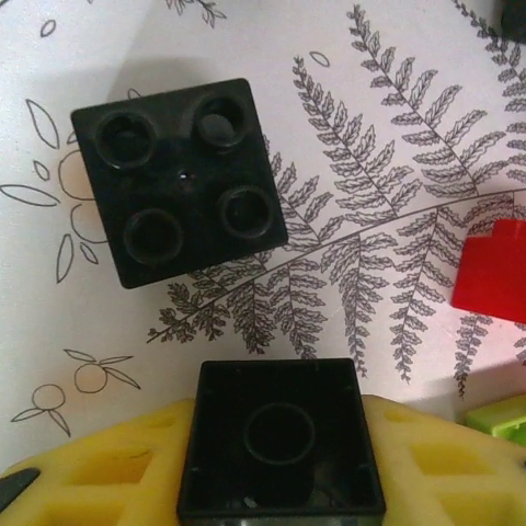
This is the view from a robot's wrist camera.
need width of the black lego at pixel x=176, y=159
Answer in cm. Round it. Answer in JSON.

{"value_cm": 3}

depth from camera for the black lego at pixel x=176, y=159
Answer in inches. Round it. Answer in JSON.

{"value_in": 3}

